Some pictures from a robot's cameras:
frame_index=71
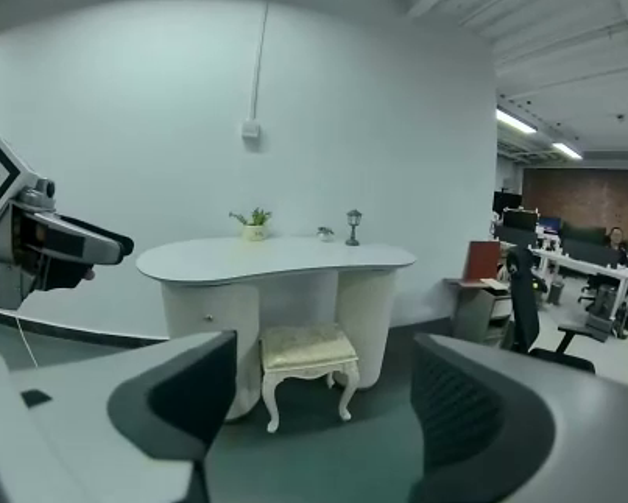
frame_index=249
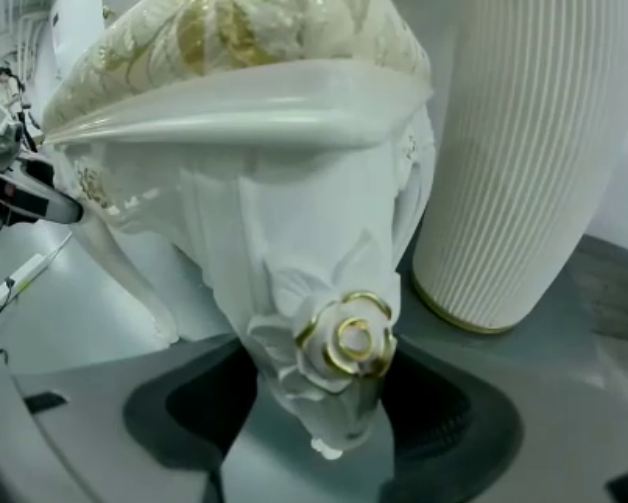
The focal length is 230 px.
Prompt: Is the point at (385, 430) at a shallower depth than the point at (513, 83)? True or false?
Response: False

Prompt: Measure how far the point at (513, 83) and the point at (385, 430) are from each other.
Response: 483 millimeters

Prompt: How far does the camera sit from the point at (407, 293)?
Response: 484 millimeters

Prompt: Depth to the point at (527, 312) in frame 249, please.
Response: 358 millimeters

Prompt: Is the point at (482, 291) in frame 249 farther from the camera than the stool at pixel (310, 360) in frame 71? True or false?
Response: False

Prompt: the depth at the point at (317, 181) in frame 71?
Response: 1321 millimeters

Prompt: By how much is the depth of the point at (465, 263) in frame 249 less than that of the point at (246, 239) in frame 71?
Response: 868 millimeters

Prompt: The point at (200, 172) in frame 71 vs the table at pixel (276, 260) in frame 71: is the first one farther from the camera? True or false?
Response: True

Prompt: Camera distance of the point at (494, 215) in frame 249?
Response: 273 millimeters

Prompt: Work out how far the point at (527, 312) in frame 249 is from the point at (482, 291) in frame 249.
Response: 143 millimeters

